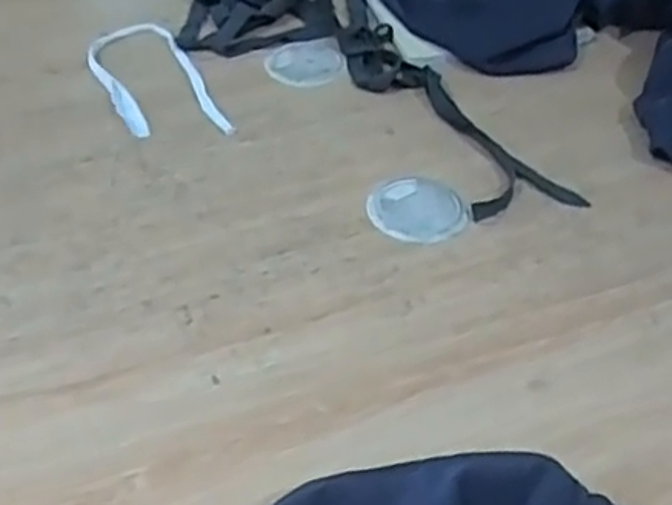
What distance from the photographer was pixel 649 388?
491 millimetres

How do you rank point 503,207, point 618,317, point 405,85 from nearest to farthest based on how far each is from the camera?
point 618,317 < point 503,207 < point 405,85

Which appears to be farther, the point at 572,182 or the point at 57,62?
the point at 57,62

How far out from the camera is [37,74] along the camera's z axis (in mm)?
683

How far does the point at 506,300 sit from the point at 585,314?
0.157ft

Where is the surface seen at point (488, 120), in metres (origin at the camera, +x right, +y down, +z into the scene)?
(0.120, -0.104, 0.687)

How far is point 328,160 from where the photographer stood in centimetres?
62.7

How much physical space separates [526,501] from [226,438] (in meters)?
0.154

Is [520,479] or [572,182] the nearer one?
[520,479]

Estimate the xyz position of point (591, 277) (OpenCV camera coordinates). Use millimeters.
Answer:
(162, 16, 551)

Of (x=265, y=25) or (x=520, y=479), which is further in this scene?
(x=265, y=25)

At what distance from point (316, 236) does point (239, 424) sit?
15.6 cm

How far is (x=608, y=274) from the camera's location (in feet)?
1.815

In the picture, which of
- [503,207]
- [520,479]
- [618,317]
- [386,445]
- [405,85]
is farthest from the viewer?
[405,85]

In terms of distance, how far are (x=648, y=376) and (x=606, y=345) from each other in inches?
1.18

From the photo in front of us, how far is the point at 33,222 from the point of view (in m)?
0.558

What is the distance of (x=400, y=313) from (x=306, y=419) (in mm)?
98

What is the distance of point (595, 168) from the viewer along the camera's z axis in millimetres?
637

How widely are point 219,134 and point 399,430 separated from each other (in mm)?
286

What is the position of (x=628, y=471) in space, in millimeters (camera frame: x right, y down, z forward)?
(150, 113, 447)

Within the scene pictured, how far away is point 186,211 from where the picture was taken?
579 millimetres

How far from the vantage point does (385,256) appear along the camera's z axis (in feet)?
1.824

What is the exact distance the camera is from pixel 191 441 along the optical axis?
17.58 inches
